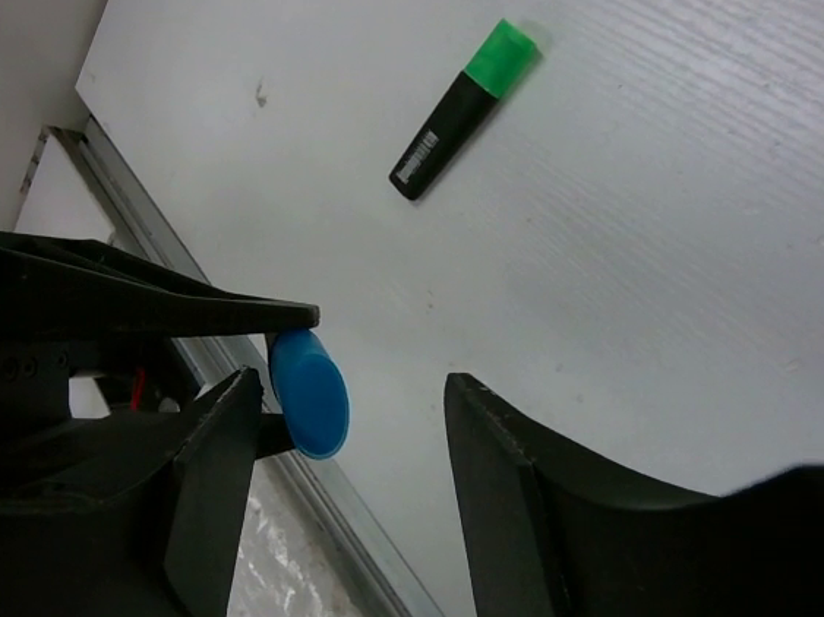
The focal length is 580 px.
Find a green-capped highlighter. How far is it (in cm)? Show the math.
Location: (463, 107)
Edge pixels: (400, 192), (524, 34)
Span in pixels = sqrt((524 - 400)^2 + (192 - 34)^2) = 201 px
Actual span ≈ 10.3 cm
Distance = focal length * actual span / span in pixels = 580 * 10.3 / 201 = 29.7 cm
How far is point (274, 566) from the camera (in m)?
0.404
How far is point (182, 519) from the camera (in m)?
0.083
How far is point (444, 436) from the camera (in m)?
0.324
